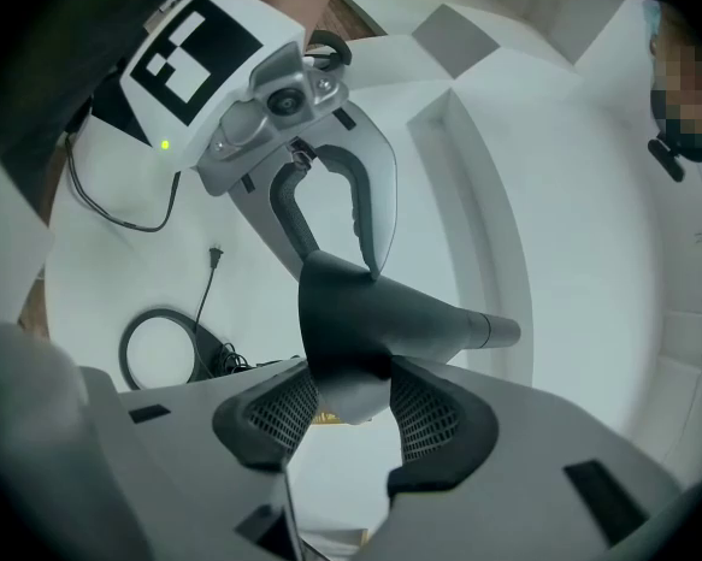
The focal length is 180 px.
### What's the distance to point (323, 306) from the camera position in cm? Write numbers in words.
nine centimetres

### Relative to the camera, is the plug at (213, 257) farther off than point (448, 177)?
no

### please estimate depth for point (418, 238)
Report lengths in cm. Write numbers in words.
fifty-five centimetres

